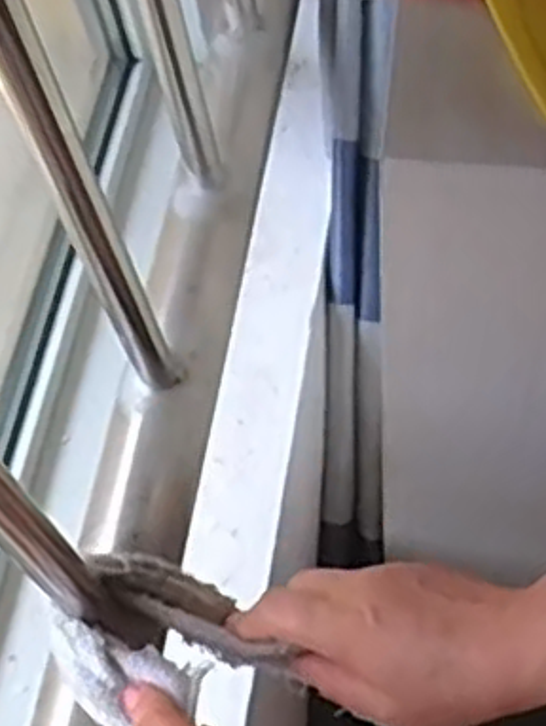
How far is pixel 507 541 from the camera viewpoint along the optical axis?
2.090ft

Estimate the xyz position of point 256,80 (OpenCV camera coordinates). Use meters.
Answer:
(-0.009, -0.167, 0.628)

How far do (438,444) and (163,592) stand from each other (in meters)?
0.158

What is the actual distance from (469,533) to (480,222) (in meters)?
0.307

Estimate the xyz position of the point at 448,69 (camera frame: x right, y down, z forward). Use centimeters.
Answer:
(6.0, -10.1, 35.9)

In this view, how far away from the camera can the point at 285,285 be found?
72.2 centimetres

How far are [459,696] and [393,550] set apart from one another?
254 mm

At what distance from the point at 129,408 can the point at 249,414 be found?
0.152 m

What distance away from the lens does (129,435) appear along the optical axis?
527 mm

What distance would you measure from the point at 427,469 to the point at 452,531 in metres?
0.085

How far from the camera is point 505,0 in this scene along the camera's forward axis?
36.3 cm

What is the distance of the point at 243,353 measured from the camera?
701mm

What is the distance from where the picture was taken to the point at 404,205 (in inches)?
14.59

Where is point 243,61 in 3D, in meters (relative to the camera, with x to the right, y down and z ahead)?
(-0.016, -0.178, 0.629)

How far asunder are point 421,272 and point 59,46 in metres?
0.480

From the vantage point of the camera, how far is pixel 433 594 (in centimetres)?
44.4

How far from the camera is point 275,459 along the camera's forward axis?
66.2cm

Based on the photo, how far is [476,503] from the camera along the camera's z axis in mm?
597

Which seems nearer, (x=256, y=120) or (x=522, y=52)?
(x=522, y=52)
